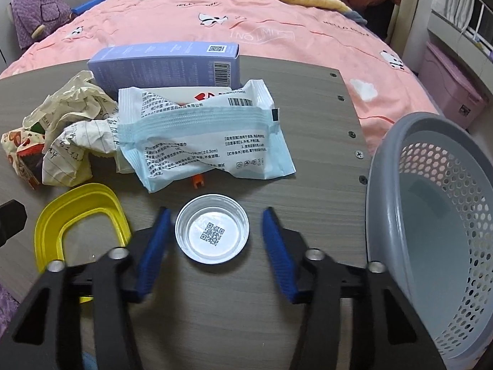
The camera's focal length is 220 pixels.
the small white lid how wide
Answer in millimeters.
approximately 41 mm
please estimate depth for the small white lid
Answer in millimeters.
approximately 124 mm
